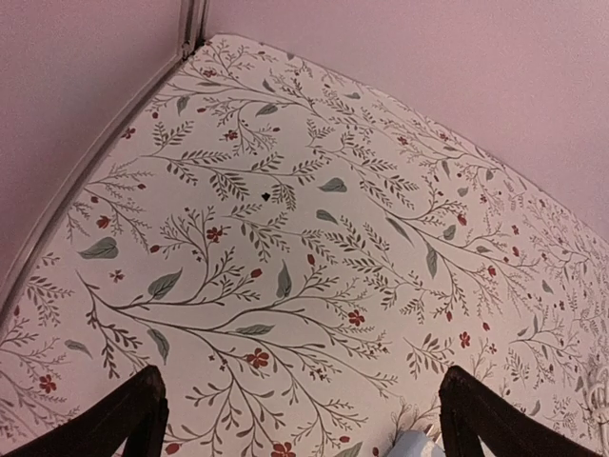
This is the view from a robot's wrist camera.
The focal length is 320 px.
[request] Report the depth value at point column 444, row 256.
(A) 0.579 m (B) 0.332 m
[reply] (B)
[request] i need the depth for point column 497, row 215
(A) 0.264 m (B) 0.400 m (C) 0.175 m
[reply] (B)
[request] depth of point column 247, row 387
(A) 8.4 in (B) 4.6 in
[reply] (A)
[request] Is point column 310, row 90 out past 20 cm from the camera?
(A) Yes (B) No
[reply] (A)
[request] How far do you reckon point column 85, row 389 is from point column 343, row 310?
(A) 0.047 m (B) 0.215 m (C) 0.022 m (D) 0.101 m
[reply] (B)
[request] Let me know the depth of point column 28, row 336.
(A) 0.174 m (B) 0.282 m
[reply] (A)
